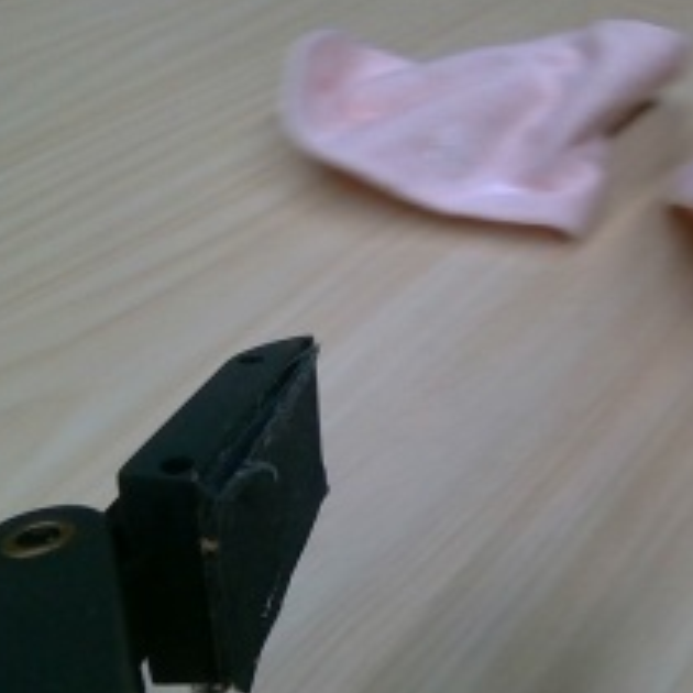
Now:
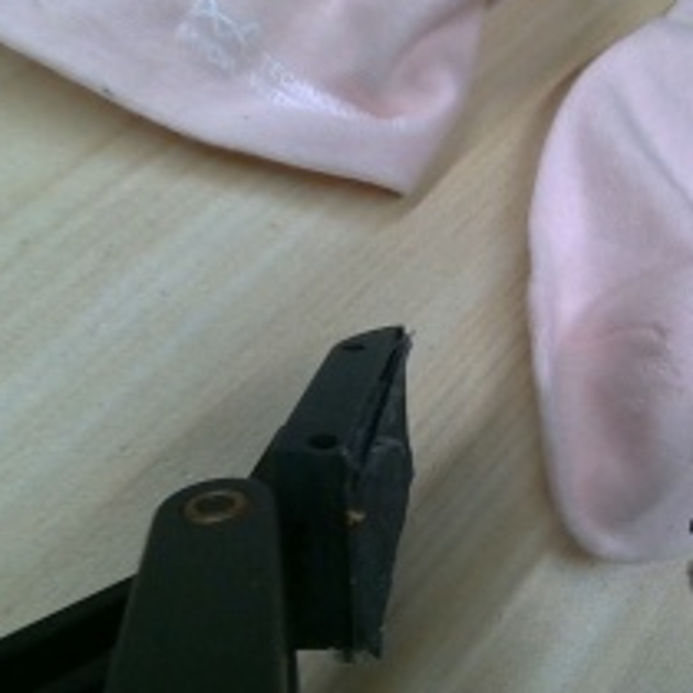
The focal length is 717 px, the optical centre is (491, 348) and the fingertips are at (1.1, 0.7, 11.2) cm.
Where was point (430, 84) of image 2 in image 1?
[580, 172]
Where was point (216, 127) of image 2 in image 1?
[452, 203]
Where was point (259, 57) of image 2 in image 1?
[474, 168]
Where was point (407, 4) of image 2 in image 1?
[562, 127]
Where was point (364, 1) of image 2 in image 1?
[536, 128]
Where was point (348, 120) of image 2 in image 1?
[530, 195]
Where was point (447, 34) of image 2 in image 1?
[587, 147]
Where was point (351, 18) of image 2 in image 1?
[528, 139]
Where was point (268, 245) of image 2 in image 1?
[487, 272]
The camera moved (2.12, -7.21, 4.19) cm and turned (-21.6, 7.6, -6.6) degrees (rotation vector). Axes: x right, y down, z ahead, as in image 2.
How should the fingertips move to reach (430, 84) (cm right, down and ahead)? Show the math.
Match in image 1: (580, 172)
Lens distortion: small
Corrected for the turn = (580, 172) rotated by (21.6, -7.6, 6.6) degrees = (532, -148)
Parallax in y = -148 - 84 = -232 px
Pixels from centre = -148 - 348 = -496 px
Depth = (focal length * move down - pixels from centre * move ahead) / parallax = (717 * (-7.21) - (-496) * 4.19) / (-232) = (-5169.57 - (-2078.24)) / (-232) = -3091.33 / (-232) = 13.3 cm
Right of the camera = (x - centre x) * depth / focal length = (430 - 491) * 13.3 / 717 = -1.1 cm
Down from the camera = (y - centre y) * depth / focal length = (84 - 348) * 13.3 / 717 = -4.9 cm
From the fingertips = (right, down, depth) - fingertips = (-1.1, -4.9, 13.3) - (1.1, 0.7, 11.2) = (-2.2, -5.6, 2.1) cm
Between the fingers? no
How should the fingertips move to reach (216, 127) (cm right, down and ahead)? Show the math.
Match in image 1: (452, 203)
Lens distortion: small
Corrected for the turn = (452, 203) rotated by (21.6, -7.6, 6.6) degrees = (377, -134)
Parallax in y = -134 - 127 = -261 px
Pixels from centre = -134 - 348 = -482 px
Depth = (focal length * move down - pixels from centre * move ahead) / parallax = (717 * (-7.21) - (-482) * 4.19) / (-261) = (-5169.57 - (-2019.58)) / (-261) = -3149.99 / (-261) = 12.1 cm
Right of the camera = (x - centre x) * depth / focal length = (216 - 491) * 12.1 / 717 = -4.6 cm
Down from the camera = (y - centre y) * depth / focal length = (127 - 348) * 12.1 / 717 = -3.7 cm
From the fingertips = (right, down, depth) - fingertips = (-4.6, -3.7, 12.1) - (1.1, 0.7, 11.2) = (-5.7, -4.4, 0.9) cm
Between the fingers? no
